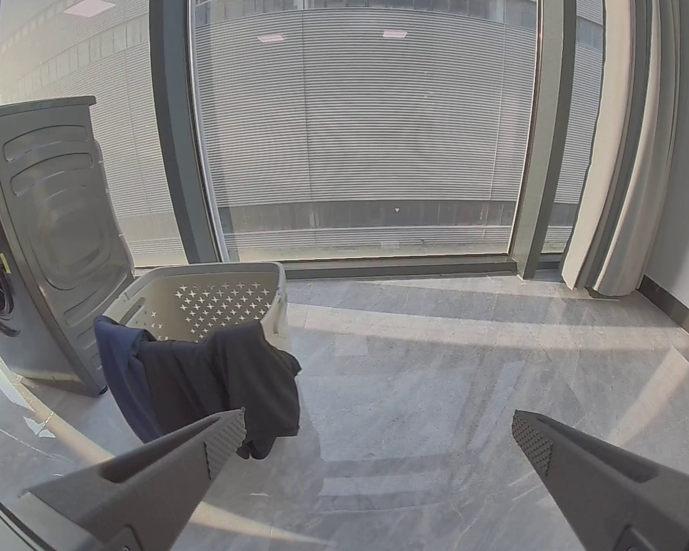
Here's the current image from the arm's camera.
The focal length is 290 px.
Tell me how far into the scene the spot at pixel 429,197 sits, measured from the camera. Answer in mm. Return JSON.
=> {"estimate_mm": 1197}
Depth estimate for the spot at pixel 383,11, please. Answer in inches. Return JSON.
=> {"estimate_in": 32.6}
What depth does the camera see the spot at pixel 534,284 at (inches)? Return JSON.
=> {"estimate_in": 45.7}
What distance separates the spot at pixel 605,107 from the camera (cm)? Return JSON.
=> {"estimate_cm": 72.7}
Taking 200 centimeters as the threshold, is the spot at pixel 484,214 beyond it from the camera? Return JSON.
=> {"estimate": false}
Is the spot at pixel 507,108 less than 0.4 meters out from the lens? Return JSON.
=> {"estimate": false}
